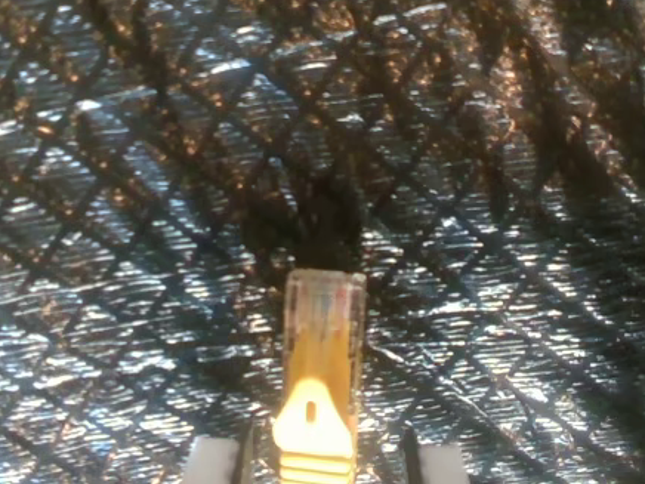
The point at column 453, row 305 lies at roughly 14 cm from the camera.
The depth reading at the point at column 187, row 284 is 14 cm.
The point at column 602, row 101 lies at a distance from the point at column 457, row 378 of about 5 cm.
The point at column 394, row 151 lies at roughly 14 cm from the camera.
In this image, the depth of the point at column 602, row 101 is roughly 14 cm.
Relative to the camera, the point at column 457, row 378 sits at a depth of 15 cm.
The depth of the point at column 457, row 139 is 14 cm.
